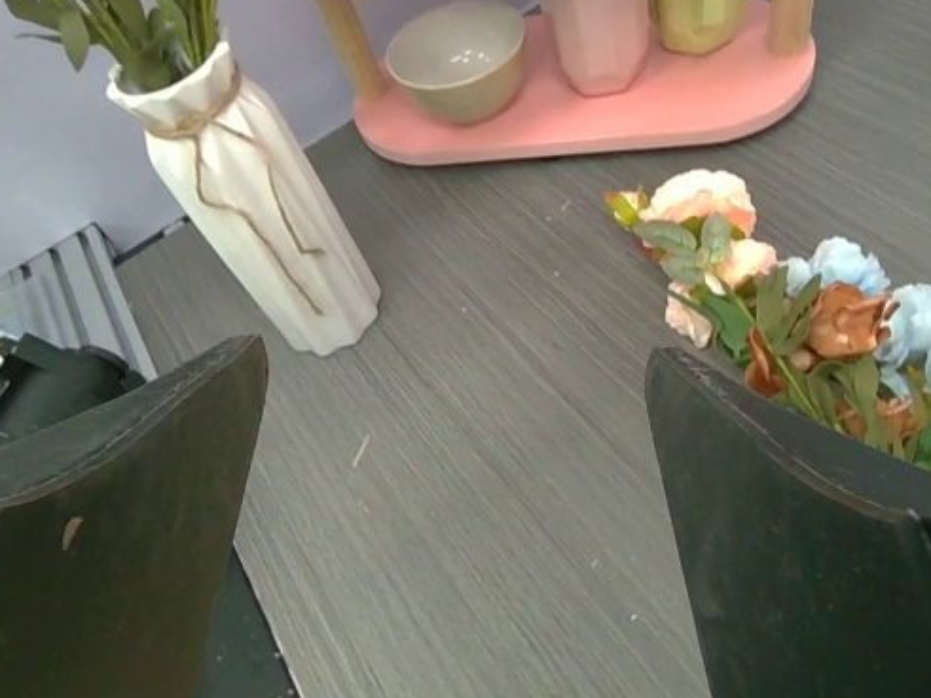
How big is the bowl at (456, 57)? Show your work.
Physical span ≈ 11.4 cm
Opposite edges: (387, 62), (524, 62)
Span in pixels = 524 − 387 = 137 px
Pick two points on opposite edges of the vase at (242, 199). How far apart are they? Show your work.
Physical span ≈ 7.6 cm
Opposite edges: (199, 228), (306, 159)
Span in pixels = √((306 − 199)² + (228 − 159)²) = 127 px
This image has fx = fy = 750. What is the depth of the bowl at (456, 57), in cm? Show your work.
Distance = focal length × physical span / span in pixels = 750 × 11.4 / 137 = 62.4 cm
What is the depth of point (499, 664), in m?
0.393
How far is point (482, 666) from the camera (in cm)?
39.4
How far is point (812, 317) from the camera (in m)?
0.362
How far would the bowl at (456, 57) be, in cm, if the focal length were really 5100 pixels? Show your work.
Distance = focal length × physical span / span in pixels = 5100 × 11.4 / 137 = 424.4 cm
